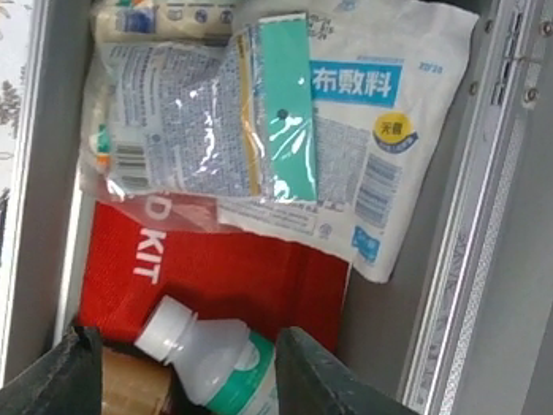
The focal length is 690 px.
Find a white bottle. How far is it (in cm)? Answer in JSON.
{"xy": [221, 357], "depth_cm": 32.2}
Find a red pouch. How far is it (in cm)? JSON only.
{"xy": [247, 277], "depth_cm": 34.4}
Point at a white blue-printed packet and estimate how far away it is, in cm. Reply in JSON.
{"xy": [389, 40], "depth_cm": 25.7}
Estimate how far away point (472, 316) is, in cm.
24.6
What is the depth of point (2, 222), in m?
0.363
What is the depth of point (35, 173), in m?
0.254
